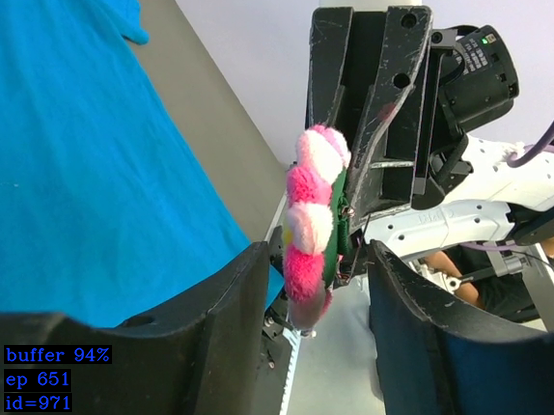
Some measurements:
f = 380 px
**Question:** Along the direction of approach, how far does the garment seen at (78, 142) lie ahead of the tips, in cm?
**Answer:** 18cm

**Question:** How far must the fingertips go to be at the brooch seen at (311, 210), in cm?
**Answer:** 5cm

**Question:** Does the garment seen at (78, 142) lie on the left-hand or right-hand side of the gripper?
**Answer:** Left

